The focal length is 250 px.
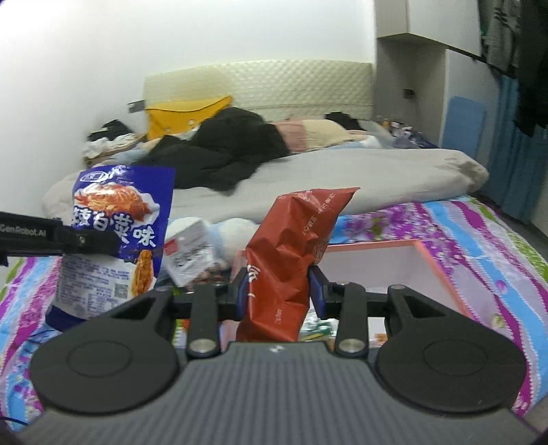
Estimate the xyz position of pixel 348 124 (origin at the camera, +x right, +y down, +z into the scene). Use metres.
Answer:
(0.394, -0.500, 1.335)

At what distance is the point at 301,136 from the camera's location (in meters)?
1.155

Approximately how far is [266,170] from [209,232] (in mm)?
454

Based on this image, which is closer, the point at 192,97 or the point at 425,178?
the point at 425,178

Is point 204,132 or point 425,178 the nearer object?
point 425,178

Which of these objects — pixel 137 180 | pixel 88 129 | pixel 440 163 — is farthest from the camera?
pixel 88 129

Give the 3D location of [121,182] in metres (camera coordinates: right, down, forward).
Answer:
(-0.142, -0.028, 0.197)

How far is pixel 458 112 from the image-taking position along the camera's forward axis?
4.394ft

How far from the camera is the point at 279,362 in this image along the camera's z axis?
0.168ft

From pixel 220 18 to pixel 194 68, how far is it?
18.15 inches

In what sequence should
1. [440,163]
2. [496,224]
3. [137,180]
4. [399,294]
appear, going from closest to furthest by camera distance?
[399,294]
[137,180]
[496,224]
[440,163]

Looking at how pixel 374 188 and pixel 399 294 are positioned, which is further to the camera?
pixel 374 188

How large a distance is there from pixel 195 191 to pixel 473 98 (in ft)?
6.796

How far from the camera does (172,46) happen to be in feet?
5.041

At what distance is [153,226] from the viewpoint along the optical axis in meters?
0.201

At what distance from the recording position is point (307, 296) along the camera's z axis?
0.424 feet

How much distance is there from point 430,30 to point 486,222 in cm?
139.3

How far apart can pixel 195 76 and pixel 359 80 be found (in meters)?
1.246

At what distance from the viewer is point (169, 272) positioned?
1.550 feet

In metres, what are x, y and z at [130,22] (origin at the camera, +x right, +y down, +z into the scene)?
(-1.204, -1.557, 1.361)

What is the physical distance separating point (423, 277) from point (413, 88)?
2001mm

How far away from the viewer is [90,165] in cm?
148.5

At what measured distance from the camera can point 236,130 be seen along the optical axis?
3.023 ft
